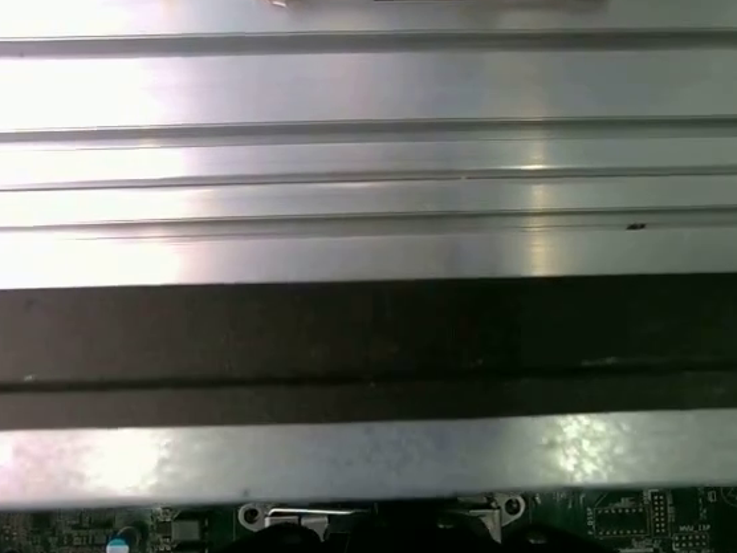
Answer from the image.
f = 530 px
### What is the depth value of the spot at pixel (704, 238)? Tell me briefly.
Somewhere near 9.1 in.

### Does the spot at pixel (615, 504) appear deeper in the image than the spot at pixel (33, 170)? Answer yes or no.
no

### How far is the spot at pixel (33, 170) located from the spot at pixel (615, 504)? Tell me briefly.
Roughly 10.6 in.

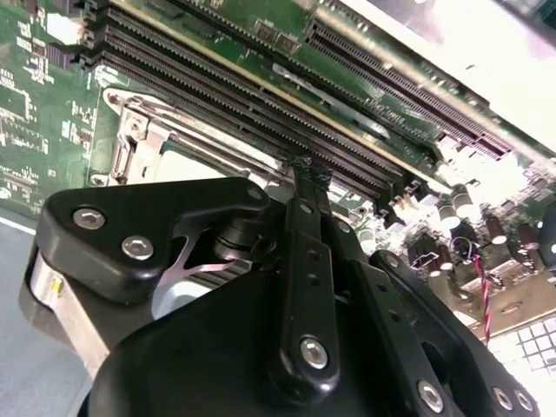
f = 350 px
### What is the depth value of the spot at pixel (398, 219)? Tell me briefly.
Somewhere near 6.0 in.

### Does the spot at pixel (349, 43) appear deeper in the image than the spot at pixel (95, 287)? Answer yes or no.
yes

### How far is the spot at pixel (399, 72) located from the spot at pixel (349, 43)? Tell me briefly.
Roughly 0.8 in.

